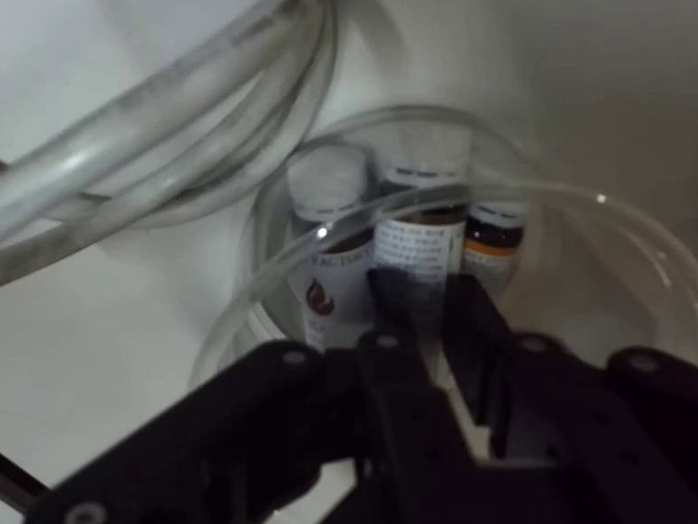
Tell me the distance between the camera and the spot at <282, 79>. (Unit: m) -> The camera is 0.157 meters from the spot at <282, 79>.
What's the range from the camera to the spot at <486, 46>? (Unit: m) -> The depth is 0.178 meters.
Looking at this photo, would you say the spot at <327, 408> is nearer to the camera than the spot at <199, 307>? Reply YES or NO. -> YES.
